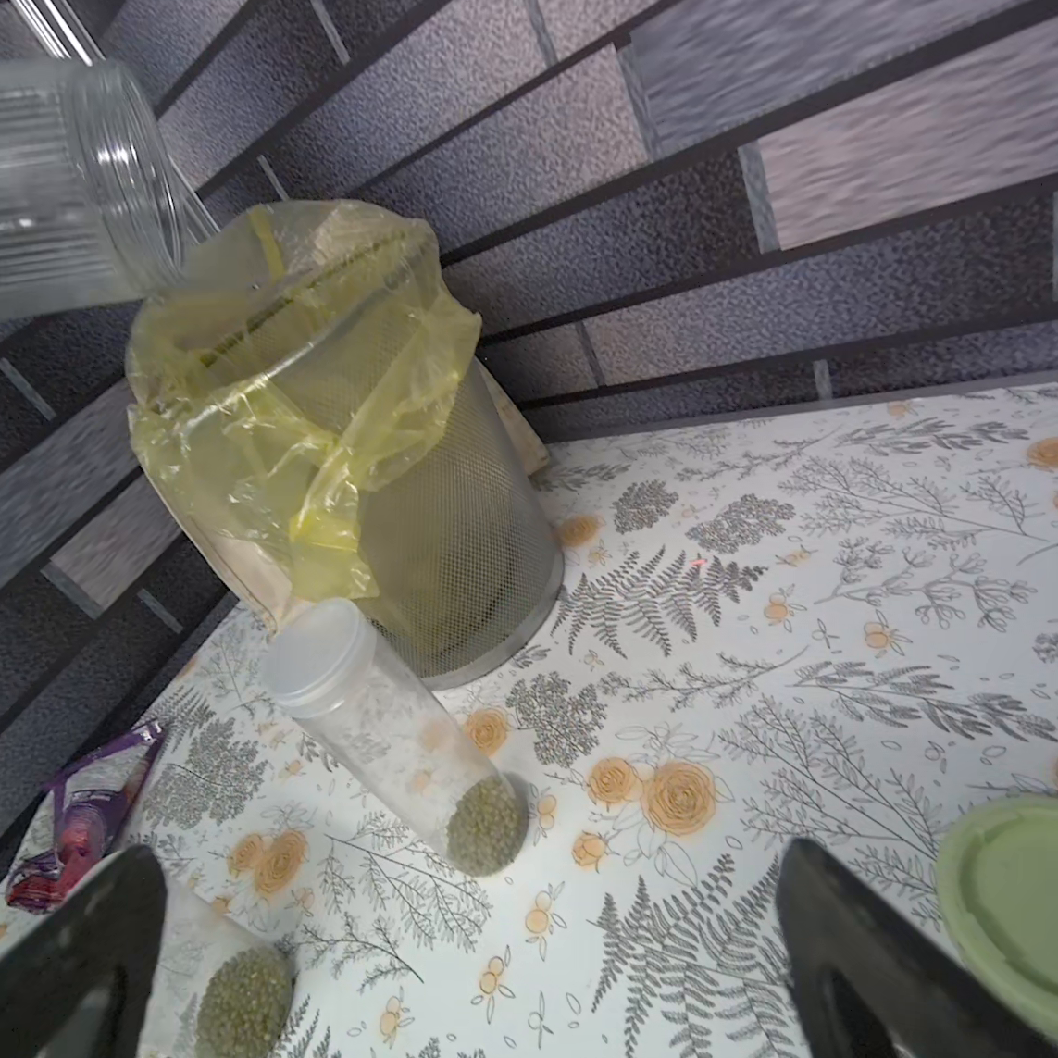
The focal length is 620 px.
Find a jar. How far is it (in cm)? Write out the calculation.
Pixel: (357, 700)
Endpoints: (358, 778), (441, 706)
Size in the image = √((441 - 358)² + (778 - 706)²) = 110 px
True size ≈ 5.2 cm
Distance = focal length · true size / size in the image = 620 · 5.2 / 110 = 29.3 cm
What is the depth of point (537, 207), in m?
0.58
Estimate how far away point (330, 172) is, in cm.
66.2
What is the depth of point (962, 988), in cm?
6.8
